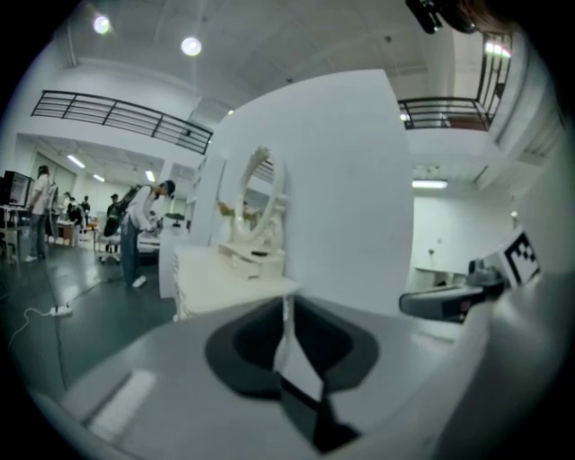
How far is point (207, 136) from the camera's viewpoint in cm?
330.0

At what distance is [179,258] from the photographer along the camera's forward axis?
2.084 ft

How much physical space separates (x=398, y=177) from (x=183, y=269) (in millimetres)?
952

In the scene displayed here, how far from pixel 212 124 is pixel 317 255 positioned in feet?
16.879

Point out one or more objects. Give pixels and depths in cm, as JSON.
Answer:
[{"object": "table", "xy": [225, 275], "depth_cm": 54.9}]

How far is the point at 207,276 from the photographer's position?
0.496 m

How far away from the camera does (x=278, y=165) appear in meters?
0.773

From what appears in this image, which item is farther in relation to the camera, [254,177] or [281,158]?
[254,177]

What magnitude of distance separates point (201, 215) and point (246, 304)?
1532mm

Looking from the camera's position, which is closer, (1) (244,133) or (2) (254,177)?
(2) (254,177)

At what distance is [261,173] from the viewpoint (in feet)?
3.356

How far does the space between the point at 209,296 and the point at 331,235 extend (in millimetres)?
502

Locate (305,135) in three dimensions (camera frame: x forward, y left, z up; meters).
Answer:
(0.751, -0.107, 0.604)

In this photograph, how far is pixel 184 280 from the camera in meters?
0.404

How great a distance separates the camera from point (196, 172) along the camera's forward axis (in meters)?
1.939

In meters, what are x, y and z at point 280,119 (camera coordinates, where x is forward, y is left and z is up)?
(0.971, 0.063, 0.948)

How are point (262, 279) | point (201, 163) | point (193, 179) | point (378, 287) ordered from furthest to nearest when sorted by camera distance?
point (193, 179) → point (201, 163) → point (262, 279) → point (378, 287)

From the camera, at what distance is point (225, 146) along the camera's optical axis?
1.878 metres
